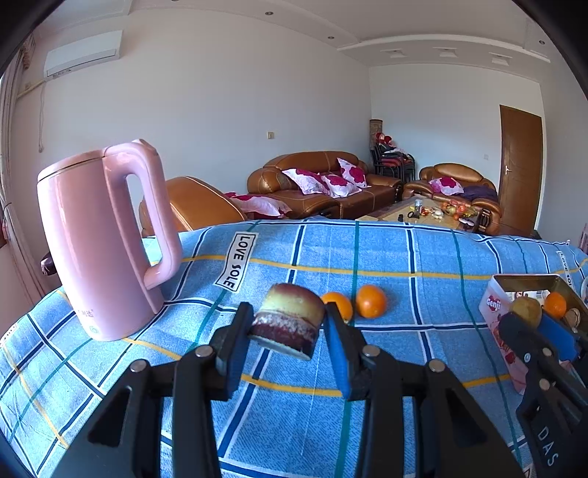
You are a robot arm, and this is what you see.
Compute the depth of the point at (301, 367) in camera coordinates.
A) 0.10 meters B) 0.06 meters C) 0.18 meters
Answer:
C)
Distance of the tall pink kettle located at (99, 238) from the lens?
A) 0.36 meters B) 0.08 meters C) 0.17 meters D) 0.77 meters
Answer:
C)
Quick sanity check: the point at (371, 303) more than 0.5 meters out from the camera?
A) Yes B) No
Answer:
B)
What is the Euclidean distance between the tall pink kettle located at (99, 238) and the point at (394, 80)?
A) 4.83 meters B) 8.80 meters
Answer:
A)
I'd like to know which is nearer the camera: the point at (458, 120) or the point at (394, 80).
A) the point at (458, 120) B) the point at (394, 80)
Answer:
A)
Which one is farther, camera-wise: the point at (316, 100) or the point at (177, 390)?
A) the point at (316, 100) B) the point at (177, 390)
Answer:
A)
